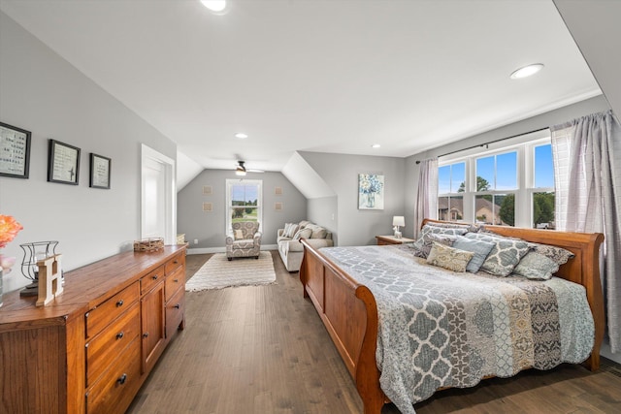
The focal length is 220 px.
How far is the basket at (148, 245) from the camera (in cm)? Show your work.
Edge pixels: (133, 245), (164, 244)
True size ≈ 31.6 cm
Apparent size = √((164 − 133)² + (245 − 244)²) = 31 px
Depth = focal length × true size / apparent size = 220 × 31.6 / 31 = 224.3 cm
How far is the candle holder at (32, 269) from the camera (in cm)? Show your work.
Edge pixels: (35, 241), (35, 295)
True size ≈ 31.2 cm
Apparent size = 295 − 241 = 54 px
Depth = focal length × true size / apparent size = 220 × 31.2 / 54 = 127.1 cm
